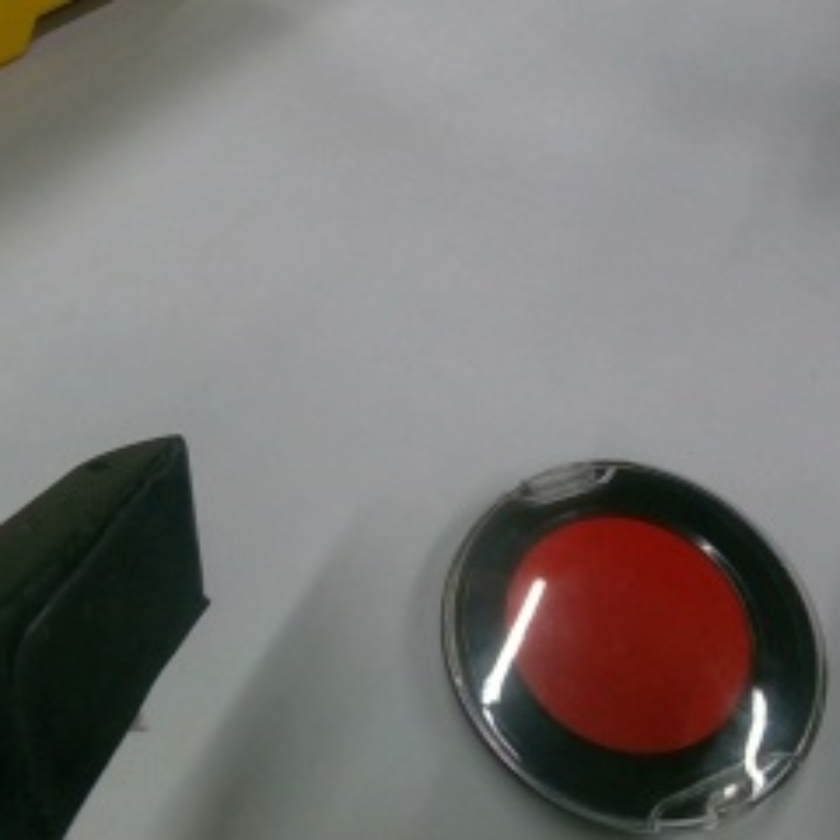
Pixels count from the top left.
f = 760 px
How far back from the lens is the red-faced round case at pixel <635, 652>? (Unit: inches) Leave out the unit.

4.9

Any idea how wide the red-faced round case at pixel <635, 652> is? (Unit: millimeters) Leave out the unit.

62

